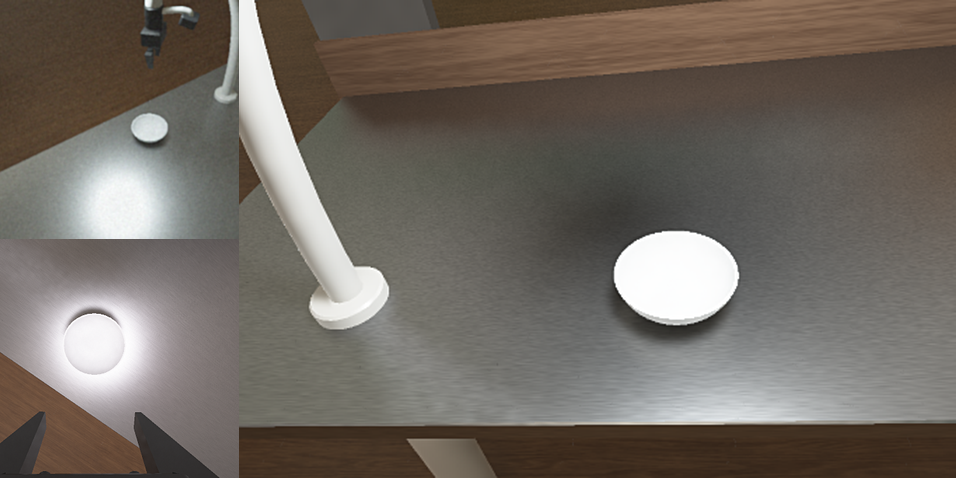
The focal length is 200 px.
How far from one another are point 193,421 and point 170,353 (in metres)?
0.196

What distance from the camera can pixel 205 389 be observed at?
529 mm

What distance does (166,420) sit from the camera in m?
0.540

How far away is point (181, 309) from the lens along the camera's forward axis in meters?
0.473

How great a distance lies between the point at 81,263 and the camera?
0.424 m

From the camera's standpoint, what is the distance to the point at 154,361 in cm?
49.7

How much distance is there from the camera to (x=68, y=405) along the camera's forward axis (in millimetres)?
1167

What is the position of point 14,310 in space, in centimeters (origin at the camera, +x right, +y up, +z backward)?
(-23.4, 10.6, -43.1)

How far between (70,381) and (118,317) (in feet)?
0.626

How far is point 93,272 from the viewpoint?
0.431 m

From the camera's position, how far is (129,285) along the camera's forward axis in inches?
17.59

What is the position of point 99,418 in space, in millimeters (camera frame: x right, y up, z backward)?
(-52, -155, -519)

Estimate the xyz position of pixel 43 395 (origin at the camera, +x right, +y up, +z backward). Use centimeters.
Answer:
(-44.1, -21.8, -113.5)

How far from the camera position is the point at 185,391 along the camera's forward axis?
1.722 feet

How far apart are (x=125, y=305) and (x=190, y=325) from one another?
0.154 m
